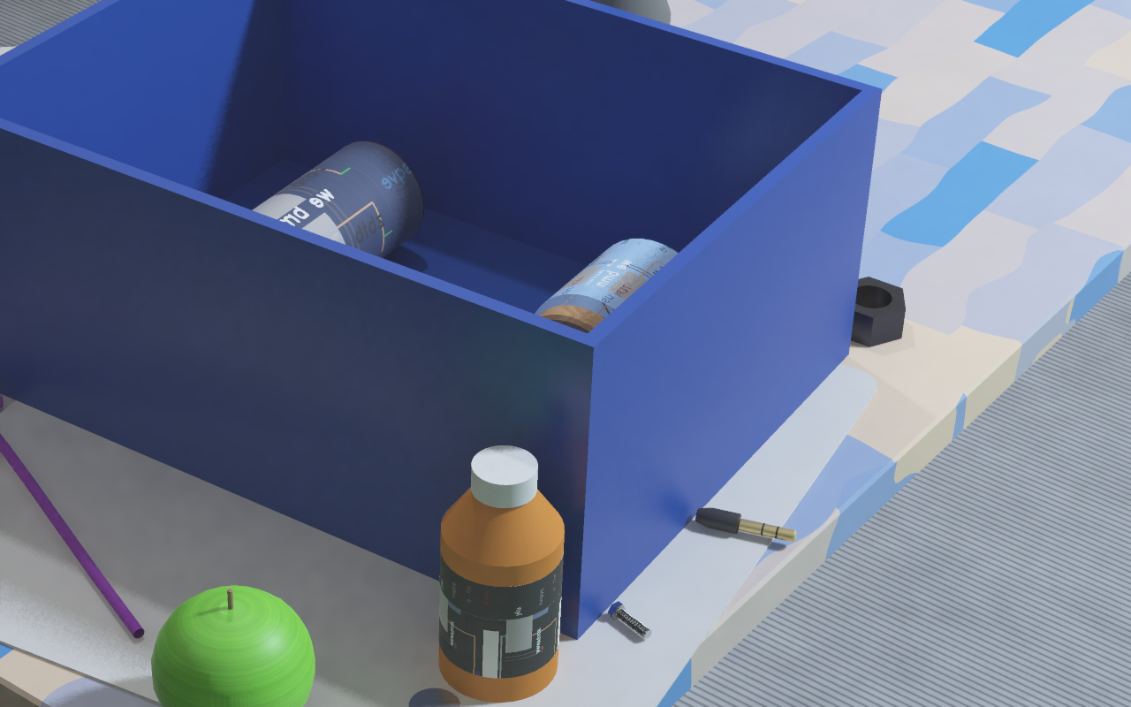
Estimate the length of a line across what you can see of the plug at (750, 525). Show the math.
True span: about 5.1 cm
Endpoints: (697, 514), (795, 536)
Span in the image = sqrt((795 - 697)^2 + (536 - 514)^2) = 100 px
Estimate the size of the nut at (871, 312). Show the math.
True span: about 2.9 cm
Endpoints: (854, 310), (904, 316)
Span in the image = sqrt((904 - 854)^2 + (316 - 310)^2) = 50 px
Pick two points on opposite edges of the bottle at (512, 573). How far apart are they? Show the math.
True span: about 5.6 cm
Endpoints: (440, 571), (562, 576)
Span in the image = sqrt((562 - 440)^2 + (576 - 571)^2) = 122 px
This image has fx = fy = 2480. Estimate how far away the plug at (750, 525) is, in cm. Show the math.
Distance = focal length * true span / span in the image = 2480 * 5.1 / 100 = 126.5 cm
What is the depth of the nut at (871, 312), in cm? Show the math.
Distance = focal length * true span / span in the image = 2480 * 2.9 / 50 = 143.8 cm
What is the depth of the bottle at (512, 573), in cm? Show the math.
Distance = focal length * true span / span in the image = 2480 * 5.6 / 122 = 113.8 cm
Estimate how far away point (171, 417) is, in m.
1.279
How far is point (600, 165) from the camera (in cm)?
143.3
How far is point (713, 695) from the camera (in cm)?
248.9
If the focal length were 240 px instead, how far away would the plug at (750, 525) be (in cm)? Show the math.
Distance = focal length * true span / span in the image = 240 * 5.1 / 100 = 12.2 cm
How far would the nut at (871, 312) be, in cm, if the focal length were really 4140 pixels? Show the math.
Distance = focal length * true span / span in the image = 4140 * 2.9 / 50 = 240.1 cm
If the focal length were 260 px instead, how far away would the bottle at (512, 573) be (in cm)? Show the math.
Distance = focal length * true span / span in the image = 260 * 5.6 / 122 = 11.9 cm
